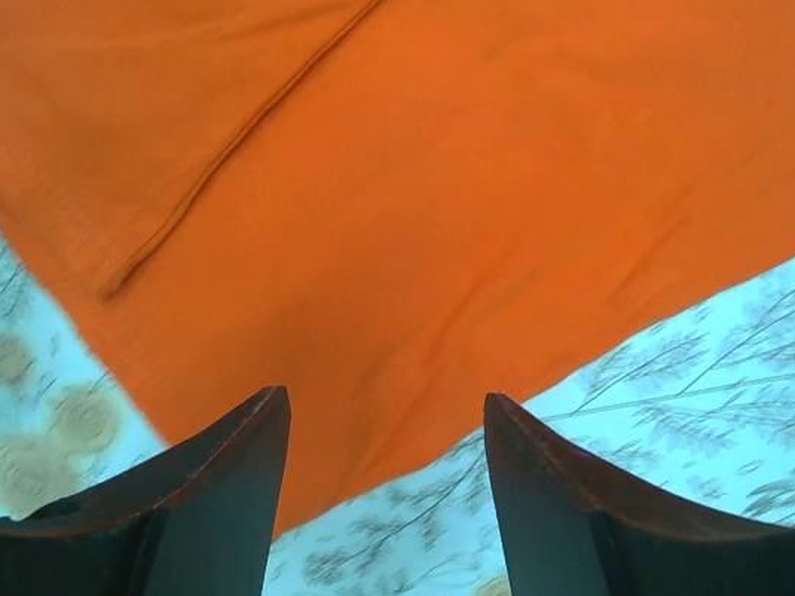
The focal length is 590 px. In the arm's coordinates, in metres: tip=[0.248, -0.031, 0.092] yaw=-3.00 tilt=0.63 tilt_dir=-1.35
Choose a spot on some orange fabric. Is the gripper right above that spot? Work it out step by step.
Orange fabric: at (445, 164)
Going straight down, the gripper lands at: (398, 331)
Offset right in the picture ≈ 0.017 m
Offset up in the picture ≈ 0.060 m
Picture right, in the arm's axes = (cos(yaw), sin(yaw)) = (cos(-3.00), sin(-3.00)) = (-0.990, -0.141)
Picture up, in the arm's axes = (-sin(yaw), cos(yaw)) = (0.141, -0.990)
Move = offset right · picture right + offset up · picture up = 0.017 · (-0.990, -0.141) + 0.060 · (0.141, -0.990) = (-0.008, -0.062) m
Goal = tip + move = (0.248, -0.031) + (-0.008, -0.062) = (0.240, -0.093) m
Distance to move = √((-0.008)² + (-0.062)²) = 0.063 m
Lined up (within 0.02 m)? 0.063 ≥ 0.02, so no
